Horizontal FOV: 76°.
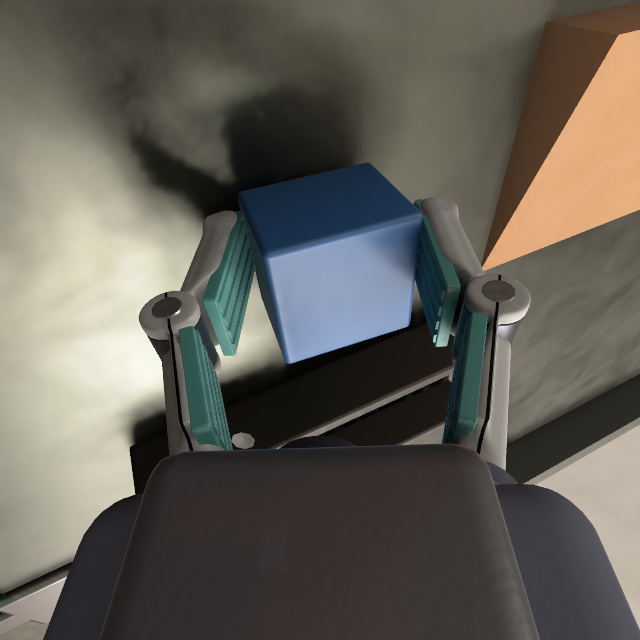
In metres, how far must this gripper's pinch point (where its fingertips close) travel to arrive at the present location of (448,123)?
0.078

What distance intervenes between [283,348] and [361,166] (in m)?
0.070

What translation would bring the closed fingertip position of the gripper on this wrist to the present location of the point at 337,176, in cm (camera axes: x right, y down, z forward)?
(0.3, -2.8, 0.5)

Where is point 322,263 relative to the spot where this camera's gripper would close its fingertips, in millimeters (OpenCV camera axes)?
(-3, 5, -15)

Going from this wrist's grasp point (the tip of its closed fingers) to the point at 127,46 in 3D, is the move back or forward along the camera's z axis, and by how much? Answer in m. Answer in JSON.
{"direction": "back", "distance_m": 0.031}

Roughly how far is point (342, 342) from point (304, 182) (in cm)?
5.8

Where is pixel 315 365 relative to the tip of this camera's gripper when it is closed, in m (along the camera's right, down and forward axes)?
(-0.006, 0.047, 0.091)

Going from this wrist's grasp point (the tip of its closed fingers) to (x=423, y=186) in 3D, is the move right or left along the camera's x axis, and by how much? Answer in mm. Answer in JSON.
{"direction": "right", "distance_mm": 42}

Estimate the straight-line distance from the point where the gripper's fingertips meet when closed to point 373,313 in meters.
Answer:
0.026

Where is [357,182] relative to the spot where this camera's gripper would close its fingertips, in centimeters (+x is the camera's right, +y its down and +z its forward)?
(0.9, -2.5, 0.1)

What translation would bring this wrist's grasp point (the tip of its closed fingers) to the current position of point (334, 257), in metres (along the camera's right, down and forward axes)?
(0.001, 0.003, -0.015)

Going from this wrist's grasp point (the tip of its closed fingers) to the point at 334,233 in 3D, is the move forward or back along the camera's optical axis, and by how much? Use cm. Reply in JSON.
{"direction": "back", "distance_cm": 1.9}

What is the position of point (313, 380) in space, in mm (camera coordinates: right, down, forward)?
(-4, 33, 221)

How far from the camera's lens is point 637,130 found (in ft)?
0.605

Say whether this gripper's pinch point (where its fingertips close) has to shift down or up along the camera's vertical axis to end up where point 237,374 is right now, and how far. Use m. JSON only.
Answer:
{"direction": "down", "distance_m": 0.049}

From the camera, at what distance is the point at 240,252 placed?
0.132 meters

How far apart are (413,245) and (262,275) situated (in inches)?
1.92

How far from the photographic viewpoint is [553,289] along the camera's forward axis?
288mm

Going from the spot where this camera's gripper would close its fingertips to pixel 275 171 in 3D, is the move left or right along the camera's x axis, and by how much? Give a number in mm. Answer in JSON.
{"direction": "left", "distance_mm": 19}

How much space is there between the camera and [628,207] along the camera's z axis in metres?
0.256
